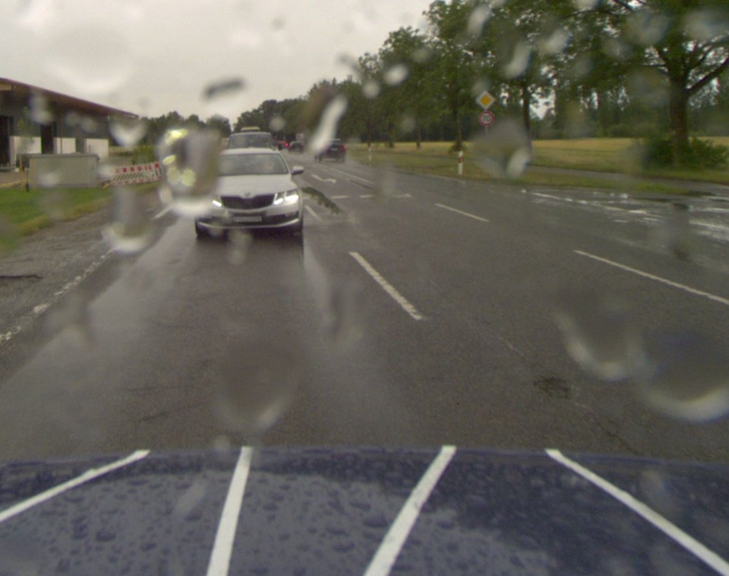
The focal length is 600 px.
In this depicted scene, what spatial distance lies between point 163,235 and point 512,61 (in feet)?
100

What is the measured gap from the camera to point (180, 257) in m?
8.55

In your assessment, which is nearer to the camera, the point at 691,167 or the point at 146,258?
the point at 146,258

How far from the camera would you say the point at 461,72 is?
124 feet

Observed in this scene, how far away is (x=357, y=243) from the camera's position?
951cm

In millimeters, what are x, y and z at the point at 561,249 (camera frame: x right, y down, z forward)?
(2739, -635, 9452)

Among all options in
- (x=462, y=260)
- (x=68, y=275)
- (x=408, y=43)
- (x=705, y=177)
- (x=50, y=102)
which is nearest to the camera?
(x=68, y=275)

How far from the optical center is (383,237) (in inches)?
391

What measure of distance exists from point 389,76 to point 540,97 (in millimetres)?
15179

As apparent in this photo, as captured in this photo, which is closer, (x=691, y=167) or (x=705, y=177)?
(x=705, y=177)

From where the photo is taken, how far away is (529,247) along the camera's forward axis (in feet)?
30.4

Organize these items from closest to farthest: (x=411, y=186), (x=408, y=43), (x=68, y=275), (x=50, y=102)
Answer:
1. (x=68, y=275)
2. (x=411, y=186)
3. (x=408, y=43)
4. (x=50, y=102)

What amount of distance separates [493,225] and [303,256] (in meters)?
4.20

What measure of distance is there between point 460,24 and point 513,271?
34.1 m

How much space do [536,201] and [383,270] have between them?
961 cm

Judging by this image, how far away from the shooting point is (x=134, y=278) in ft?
23.8

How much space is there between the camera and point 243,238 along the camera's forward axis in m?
9.58

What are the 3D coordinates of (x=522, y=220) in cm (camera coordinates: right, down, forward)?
(291, -137, 1224)

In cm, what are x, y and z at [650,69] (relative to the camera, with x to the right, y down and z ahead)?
(1123, -881, 2513)

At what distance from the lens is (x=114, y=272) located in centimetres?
746

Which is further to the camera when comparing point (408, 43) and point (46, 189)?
point (408, 43)

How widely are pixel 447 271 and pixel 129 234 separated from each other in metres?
6.15

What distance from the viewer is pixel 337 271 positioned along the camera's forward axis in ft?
25.0
